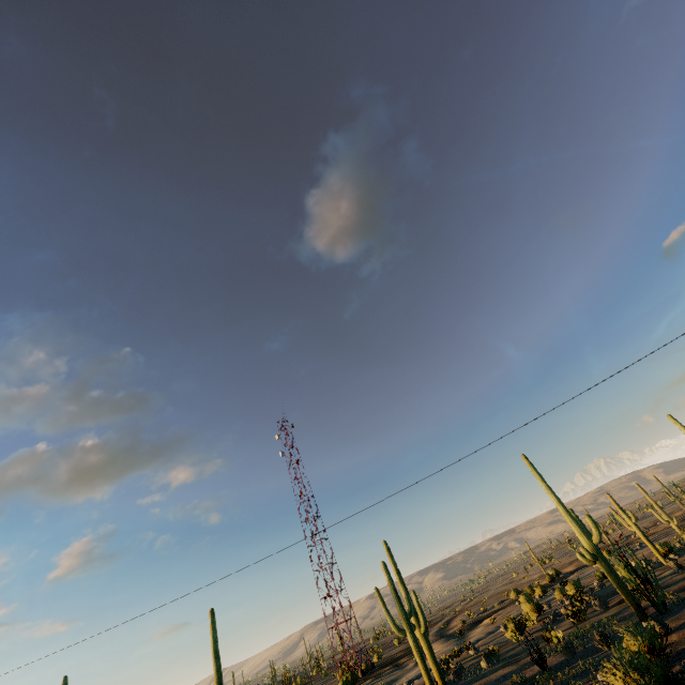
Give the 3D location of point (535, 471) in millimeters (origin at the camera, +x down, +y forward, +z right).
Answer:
(9396, 24953, 14075)

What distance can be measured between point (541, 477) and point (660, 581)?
15715mm

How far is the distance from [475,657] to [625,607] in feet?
46.3

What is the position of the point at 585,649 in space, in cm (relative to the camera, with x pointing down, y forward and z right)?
(1793, 2003, 1424)

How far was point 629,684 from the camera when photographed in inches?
408

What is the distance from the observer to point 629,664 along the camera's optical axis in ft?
36.3

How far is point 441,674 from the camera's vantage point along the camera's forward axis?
23938mm

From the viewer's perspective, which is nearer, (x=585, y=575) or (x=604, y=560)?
(x=604, y=560)

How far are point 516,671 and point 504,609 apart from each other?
54571mm

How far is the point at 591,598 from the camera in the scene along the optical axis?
31750mm

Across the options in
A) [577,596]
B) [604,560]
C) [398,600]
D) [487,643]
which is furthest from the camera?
[487,643]

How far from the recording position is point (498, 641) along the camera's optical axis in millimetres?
34594

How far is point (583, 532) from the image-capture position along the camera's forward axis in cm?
2222

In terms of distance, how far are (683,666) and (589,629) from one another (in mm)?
15449

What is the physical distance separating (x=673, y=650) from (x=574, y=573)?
75917mm

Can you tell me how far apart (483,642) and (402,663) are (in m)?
26.2

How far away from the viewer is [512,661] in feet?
80.1

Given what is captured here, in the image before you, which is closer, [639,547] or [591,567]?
[639,547]

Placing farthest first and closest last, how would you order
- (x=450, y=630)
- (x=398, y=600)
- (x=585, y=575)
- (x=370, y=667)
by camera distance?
(x=450, y=630), (x=370, y=667), (x=585, y=575), (x=398, y=600)

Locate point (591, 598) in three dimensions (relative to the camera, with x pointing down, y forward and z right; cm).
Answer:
(2376, 3175, 2307)

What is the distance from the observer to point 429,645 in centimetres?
2491

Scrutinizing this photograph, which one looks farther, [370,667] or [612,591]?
[370,667]

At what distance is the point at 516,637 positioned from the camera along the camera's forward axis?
3017 cm
